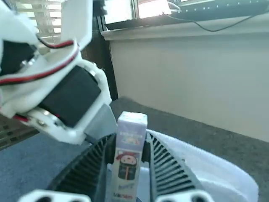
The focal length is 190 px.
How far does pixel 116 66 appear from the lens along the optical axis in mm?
704

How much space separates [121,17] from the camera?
0.702 m

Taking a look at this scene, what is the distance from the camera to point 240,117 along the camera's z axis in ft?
1.454

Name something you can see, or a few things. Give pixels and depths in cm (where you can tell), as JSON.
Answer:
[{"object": "white wall", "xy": [189, 80], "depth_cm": 49.8}, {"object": "pouch", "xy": [210, 169]}, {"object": "small white eraser box", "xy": [129, 156], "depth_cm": 11.7}]

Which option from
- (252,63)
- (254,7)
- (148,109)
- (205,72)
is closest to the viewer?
(254,7)

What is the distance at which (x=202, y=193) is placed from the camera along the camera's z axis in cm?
7.6

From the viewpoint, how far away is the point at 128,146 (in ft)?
0.380

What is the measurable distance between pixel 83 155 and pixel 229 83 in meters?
0.407

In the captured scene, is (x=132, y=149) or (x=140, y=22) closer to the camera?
(x=132, y=149)

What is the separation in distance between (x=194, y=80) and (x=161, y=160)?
0.417 meters

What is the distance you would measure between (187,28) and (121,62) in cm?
31.6

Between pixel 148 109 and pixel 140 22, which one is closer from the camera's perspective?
pixel 140 22

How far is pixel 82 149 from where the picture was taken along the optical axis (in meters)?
0.480

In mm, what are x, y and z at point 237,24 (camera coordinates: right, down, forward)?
(172, -134, 334)

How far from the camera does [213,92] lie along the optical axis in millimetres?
465

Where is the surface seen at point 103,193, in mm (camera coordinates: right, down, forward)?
(-16, 42, 87)

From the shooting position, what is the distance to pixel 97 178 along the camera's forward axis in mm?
86

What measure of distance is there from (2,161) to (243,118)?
1.964 feet
